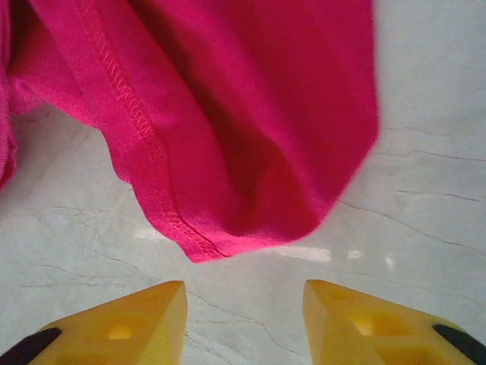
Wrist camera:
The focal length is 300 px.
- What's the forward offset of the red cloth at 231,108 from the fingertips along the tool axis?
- In the gripper's forward direction, the gap from the tips to the red cloth at 231,108 measures 4.9cm.
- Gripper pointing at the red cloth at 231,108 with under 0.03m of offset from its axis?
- No.
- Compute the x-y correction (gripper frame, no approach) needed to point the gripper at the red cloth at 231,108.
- To center the red cloth at 231,108 on the tool axis, the gripper moves 0.5cm to the left and 4.7cm up.
